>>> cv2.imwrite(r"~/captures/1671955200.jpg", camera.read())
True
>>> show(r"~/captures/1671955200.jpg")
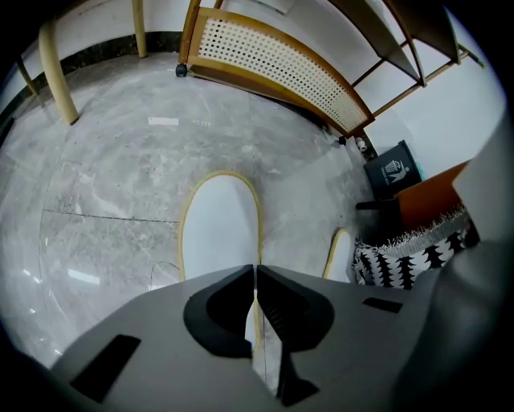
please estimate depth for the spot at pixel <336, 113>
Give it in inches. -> 12.3 in.
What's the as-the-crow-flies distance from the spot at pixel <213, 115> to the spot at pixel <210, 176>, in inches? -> 5.8 in.
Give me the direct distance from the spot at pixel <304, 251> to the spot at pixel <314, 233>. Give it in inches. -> 1.9 in.
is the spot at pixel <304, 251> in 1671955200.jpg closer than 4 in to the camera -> No.
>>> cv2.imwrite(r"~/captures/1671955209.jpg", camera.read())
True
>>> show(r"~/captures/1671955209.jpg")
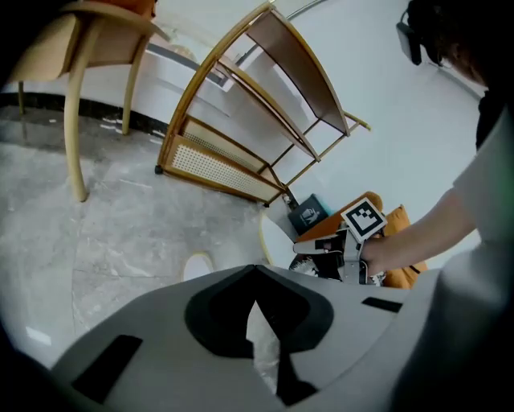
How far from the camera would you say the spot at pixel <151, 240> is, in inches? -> 11.1 in.
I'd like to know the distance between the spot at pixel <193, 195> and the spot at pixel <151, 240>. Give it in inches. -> 10.1 in.
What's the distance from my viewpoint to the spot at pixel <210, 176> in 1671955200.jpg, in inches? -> 6.7 in.
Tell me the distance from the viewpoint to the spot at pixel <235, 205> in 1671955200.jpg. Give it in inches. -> 6.3 in.
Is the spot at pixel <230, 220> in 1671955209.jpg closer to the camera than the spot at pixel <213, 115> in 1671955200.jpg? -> No.
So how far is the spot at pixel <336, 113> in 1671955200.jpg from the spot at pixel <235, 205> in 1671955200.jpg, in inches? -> 18.7 in.
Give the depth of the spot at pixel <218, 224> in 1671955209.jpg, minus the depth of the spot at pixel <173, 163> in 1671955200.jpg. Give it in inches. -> 13.3 in.
